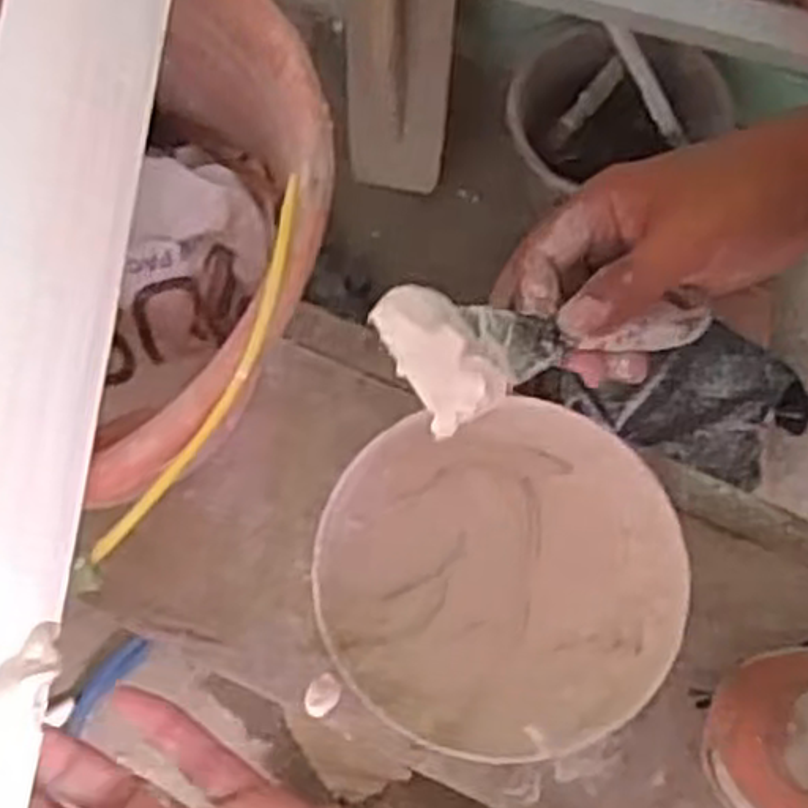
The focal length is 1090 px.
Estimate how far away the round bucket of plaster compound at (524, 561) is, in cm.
56.4
